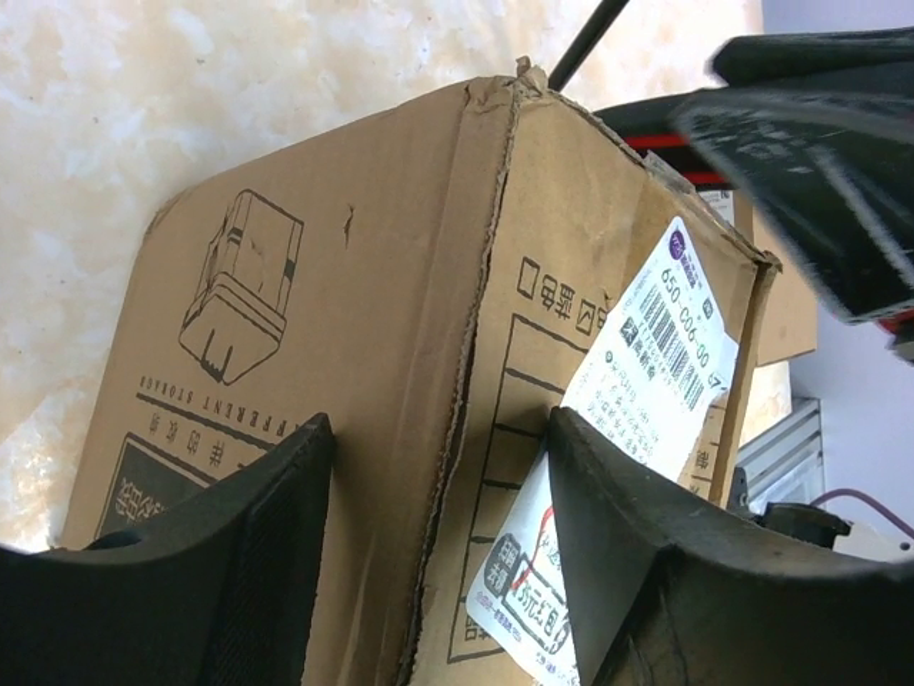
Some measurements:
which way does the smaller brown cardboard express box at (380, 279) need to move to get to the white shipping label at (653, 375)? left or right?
right
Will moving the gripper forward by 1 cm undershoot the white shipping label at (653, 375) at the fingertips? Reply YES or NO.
YES
